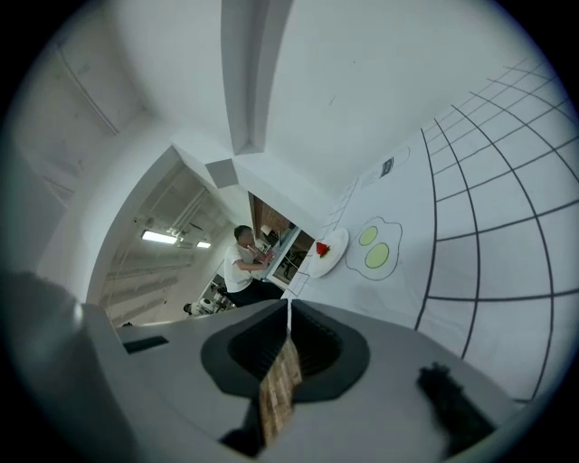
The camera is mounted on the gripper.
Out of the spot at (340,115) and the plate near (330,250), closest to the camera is the plate near (330,250).
